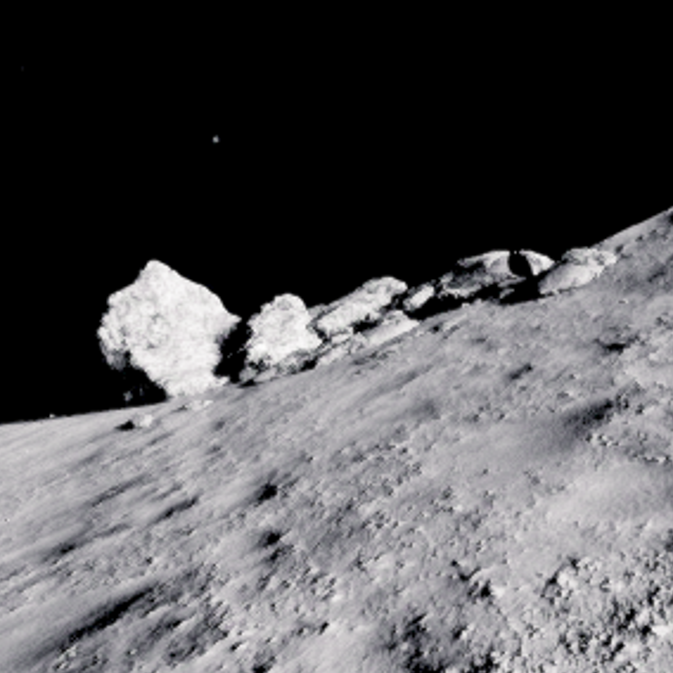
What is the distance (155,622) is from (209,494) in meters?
3.03

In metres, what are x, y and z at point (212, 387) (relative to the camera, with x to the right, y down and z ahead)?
(-2.54, 1.01, 14.99)

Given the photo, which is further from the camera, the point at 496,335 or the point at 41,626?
the point at 496,335

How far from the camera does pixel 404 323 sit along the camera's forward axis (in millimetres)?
13959

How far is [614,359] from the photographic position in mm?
8210

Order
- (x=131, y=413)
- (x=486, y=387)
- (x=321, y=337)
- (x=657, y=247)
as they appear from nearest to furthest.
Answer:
(x=486, y=387) → (x=657, y=247) → (x=131, y=413) → (x=321, y=337)

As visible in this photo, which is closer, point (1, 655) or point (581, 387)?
point (1, 655)

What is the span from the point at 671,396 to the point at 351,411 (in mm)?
4221

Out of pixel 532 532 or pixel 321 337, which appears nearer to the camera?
pixel 532 532

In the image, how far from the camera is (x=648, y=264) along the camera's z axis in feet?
40.7

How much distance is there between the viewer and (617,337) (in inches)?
358

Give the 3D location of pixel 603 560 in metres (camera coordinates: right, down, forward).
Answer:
(1.41, 1.20, 4.31)

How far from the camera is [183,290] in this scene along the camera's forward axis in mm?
17291

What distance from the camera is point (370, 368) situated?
38.8 feet

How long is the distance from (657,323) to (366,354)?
5.12m

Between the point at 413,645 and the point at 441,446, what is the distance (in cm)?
329

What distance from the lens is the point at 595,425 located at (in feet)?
21.0

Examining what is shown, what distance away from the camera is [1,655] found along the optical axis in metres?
5.25

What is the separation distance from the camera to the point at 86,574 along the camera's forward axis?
654cm

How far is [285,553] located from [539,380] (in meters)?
3.81

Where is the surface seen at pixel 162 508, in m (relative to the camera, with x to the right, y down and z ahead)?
(-1.91, 1.85, 8.13)

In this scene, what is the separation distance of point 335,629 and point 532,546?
1260 mm

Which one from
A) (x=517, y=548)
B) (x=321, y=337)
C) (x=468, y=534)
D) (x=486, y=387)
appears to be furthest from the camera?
(x=321, y=337)
